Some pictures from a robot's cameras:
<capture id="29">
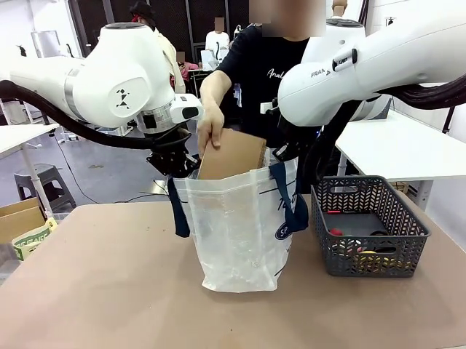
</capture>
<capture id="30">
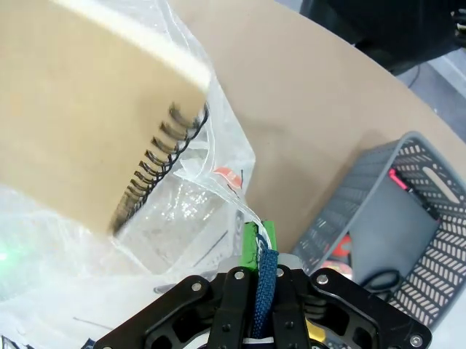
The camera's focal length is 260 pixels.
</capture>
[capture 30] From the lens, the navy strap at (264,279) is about 96 mm away.
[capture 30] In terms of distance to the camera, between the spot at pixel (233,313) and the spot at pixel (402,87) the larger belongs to the spot at pixel (402,87).
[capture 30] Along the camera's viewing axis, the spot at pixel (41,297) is 411 mm out.
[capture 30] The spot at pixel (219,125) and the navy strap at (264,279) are 287 mm apart.
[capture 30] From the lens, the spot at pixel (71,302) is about 407 mm away.
